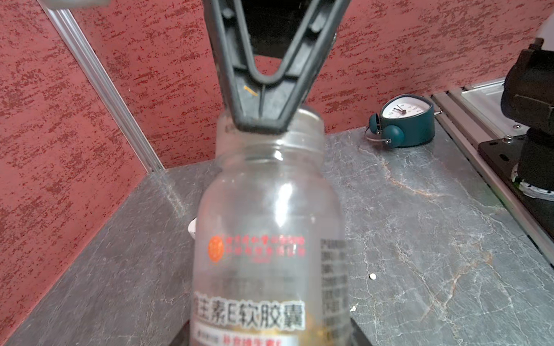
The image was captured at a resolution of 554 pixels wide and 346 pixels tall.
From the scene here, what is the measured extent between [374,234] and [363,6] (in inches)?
16.24

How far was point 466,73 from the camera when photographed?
1.822 ft

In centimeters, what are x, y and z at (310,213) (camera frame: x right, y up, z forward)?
(0.9, -1.1, 7.4)

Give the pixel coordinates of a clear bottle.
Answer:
(268,216)

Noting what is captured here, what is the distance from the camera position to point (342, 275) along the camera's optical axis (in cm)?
7.7

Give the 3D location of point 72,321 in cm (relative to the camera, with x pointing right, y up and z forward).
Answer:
(-30.6, -20.9, 36.7)

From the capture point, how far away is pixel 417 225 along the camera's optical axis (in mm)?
331

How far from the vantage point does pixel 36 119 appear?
498mm

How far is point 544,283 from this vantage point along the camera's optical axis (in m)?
0.242

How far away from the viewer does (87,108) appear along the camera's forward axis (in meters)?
0.609

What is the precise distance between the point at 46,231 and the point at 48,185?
0.085 metres

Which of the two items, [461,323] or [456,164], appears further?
[456,164]

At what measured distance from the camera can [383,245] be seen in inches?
12.70

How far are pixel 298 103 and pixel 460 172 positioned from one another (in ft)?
1.309

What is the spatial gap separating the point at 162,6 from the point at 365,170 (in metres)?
0.520

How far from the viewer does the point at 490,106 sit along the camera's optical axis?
48.3cm

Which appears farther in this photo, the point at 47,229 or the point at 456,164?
the point at 47,229

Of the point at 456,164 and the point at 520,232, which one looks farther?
the point at 456,164
